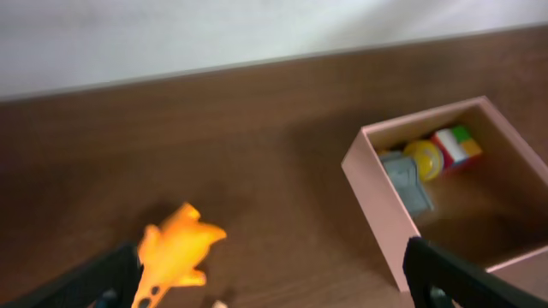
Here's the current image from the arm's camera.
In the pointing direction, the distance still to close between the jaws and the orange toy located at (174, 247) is 162 mm.
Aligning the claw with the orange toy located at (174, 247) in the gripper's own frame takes 112 mm left and 158 mm down.
